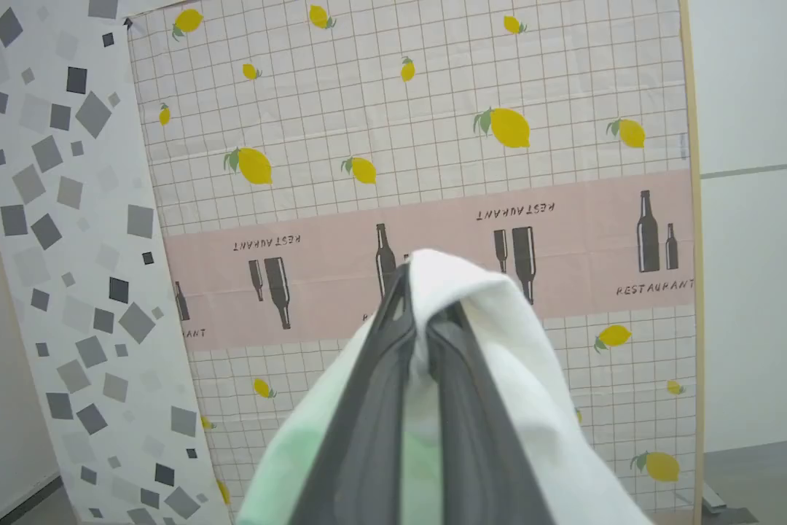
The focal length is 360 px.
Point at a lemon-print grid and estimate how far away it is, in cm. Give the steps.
Pixel: (587, 70)
Edge pixels: (143, 123), (681, 53)
Apparent span = √((681 − 143)² + (123 − 53)²) = 543 px
Actual span ≈ 120.4 cm
Distance = focal length × actual span ÷ apparent span = 360 × 120.4 ÷ 543 = 79.8 cm
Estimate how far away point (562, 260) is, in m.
0.793
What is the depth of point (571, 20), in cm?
72.8
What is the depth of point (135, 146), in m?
0.835
